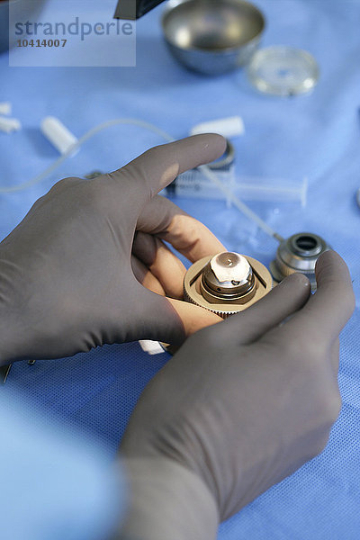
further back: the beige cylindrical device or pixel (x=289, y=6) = Pixel (x=289, y=6)
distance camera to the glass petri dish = 27 inches
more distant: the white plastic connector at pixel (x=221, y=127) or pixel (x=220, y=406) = The white plastic connector at pixel (x=221, y=127)
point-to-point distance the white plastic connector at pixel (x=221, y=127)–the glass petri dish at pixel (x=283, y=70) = 4 inches
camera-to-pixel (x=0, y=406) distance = 19 inches
